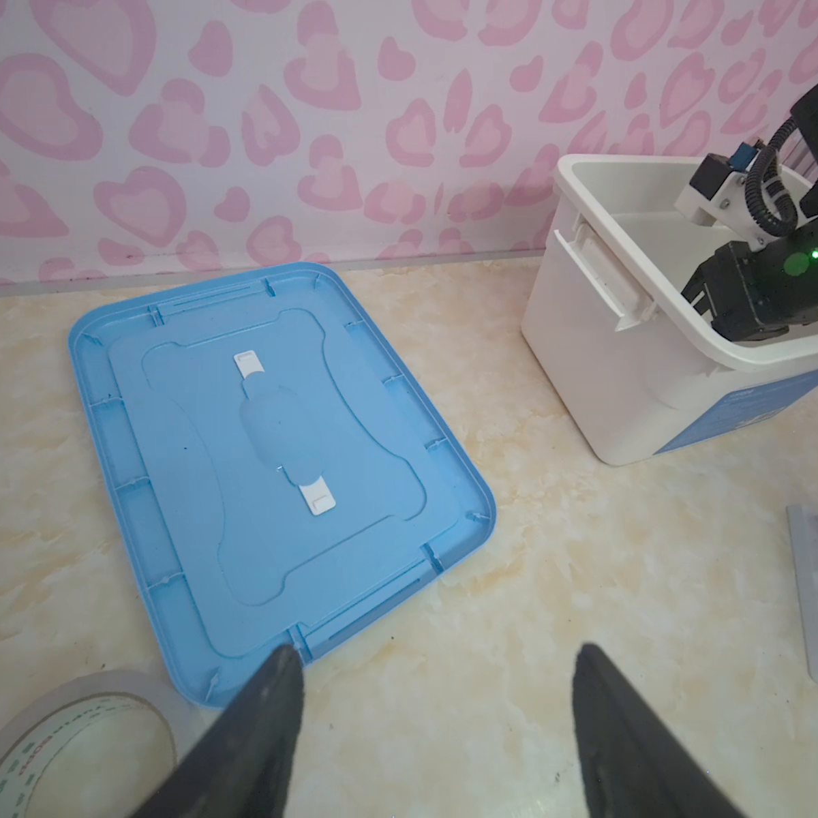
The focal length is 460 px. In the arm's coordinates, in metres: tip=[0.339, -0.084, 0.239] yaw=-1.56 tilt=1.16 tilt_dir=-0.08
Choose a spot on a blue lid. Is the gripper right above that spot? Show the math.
Blue lid: pixel (303, 495)
Spot straight below the gripper: (349, 762)
Gap right in the picture ≈ -0.051 m
Gap up in the picture ≈ 0.156 m
Picture right, in the arm's axes = (cos(yaw), sin(yaw)) = (cos(-1.56), sin(-1.56)) = (0.011, -1.000)
Picture up, in the arm's axes = (-sin(yaw), cos(yaw)) = (1.000, 0.011)
Move = gap right * picture right + gap up * picture up = -0.051 * (0.011, -1.000) + 0.156 * (1.000, 0.011) = (0.155, 0.053) m
Target = tip + move = (0.339, -0.084) + (0.155, 0.053) = (0.494, -0.031) m
Length of the move = sqrt(0.155^2 + 0.053^2) = 0.164 m
Lined up (within 0.02 m)? 0.164 >= 0.02, so no
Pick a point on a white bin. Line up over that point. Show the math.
White bin: pixel (657, 384)
Spot straight below the gripper: (349, 762)
Gap right in the picture ≈ 0.201 m
Gap up in the picture ≈ 0.209 m
Picture right, in the arm's axes = (cos(yaw), sin(yaw)) = (cos(-1.56), sin(-1.56)) = (0.011, -1.000)
Picture up, in the arm's axes = (-sin(yaw), cos(yaw)) = (1.000, 0.011)
Move = gap right * picture right + gap up * picture up = 0.201 * (0.011, -1.000) + 0.209 * (1.000, 0.011) = (0.211, -0.199) m
Target = tip + move = (0.339, -0.084) + (0.211, -0.199) = (0.550, -0.283) m
Length of the move = sqrt(0.211^2 + (-0.199)^2) = 0.290 m
Lined up to begin with (within 0.02 m)? 0.290 >= 0.02, so no
